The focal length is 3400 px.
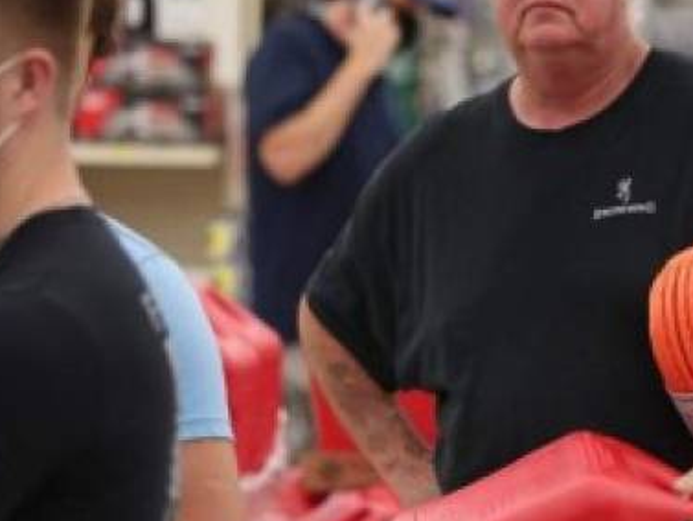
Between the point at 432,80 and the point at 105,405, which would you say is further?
the point at 432,80

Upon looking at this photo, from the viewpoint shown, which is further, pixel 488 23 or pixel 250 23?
pixel 488 23

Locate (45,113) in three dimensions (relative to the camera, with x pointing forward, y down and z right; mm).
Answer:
(2573, -110, -226)

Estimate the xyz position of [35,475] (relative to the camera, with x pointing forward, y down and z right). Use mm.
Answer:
(2375, 150, -216)

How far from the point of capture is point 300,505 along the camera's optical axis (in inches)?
228

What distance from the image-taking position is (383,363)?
3.87 metres

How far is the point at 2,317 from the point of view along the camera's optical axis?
7.84 feet

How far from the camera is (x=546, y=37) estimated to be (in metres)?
3.52

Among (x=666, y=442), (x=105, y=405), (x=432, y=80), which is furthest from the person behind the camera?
(x=432, y=80)

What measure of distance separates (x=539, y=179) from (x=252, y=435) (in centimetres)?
149

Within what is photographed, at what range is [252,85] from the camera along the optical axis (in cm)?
719

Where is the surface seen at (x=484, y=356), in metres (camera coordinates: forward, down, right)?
(3.54, 0.10, 0.14)

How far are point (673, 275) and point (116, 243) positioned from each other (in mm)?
1008

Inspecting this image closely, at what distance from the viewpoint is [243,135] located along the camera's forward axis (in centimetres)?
751

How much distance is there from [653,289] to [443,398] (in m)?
0.34

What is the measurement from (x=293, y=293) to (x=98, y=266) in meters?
4.55

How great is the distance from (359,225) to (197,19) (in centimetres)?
457

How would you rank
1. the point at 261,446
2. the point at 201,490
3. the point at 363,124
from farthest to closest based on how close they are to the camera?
1. the point at 363,124
2. the point at 261,446
3. the point at 201,490

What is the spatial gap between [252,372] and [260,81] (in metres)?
2.38

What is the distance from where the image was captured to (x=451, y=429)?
361cm

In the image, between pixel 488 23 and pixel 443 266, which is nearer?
pixel 443 266

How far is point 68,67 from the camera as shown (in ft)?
8.47

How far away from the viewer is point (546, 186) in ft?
11.6
